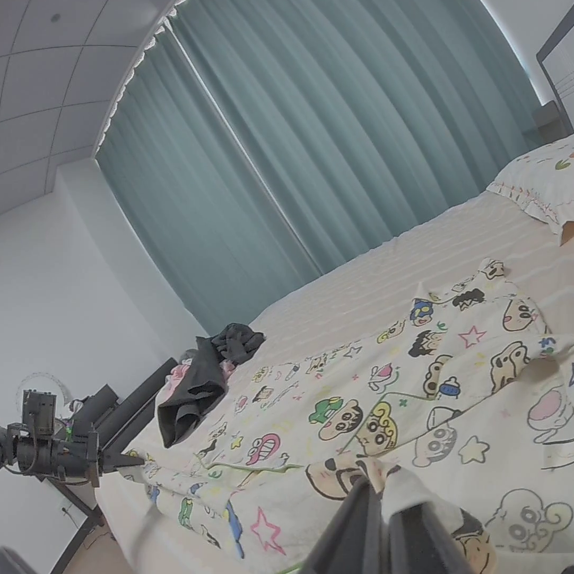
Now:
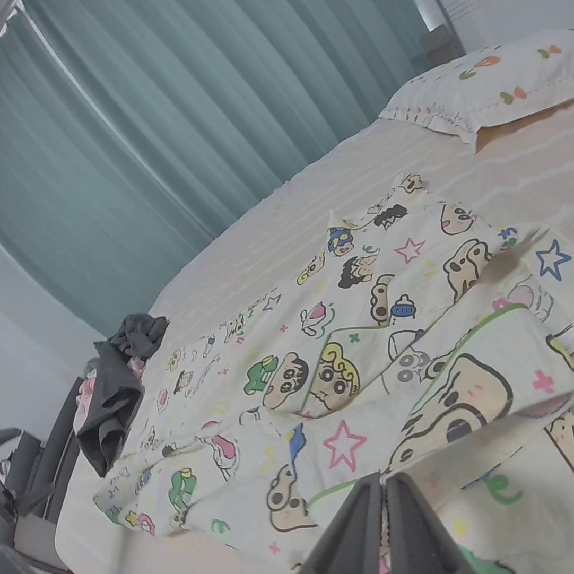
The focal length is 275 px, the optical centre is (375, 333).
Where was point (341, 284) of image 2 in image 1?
[411, 351]
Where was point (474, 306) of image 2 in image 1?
[506, 400]
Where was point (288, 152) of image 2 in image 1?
[401, 208]
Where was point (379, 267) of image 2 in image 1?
[443, 345]
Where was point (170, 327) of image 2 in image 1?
[265, 343]
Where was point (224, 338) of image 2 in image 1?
[306, 369]
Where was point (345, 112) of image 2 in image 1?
[457, 178]
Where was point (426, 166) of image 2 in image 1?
[513, 253]
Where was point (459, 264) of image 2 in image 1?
[502, 362]
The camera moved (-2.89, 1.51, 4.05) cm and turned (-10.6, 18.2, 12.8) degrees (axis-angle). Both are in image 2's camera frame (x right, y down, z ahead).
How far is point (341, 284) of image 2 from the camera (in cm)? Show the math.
Match in image 1: (411, 351)
Lens distortion: small
Corrected for the turn = (411, 351) rotated by (10.6, -18.2, -12.8) degrees = (321, 301)
Shift in x = 321 - 341 = -20 px
Pixels from centre = 321 - 375 = -54 px
Depth = (focal length * move right - pixels from centre * move ahead) / shift = (275 * (-2.89) - (-54) * 4.05) / (-20) = (-794.75 - (-218.7)) / (-20) = -576.05 / (-20) = 28.8 cm
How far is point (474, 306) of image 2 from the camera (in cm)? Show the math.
Match in image 1: (506, 400)
Lens distortion: too large to triangulate
Depth: about 17.8 cm
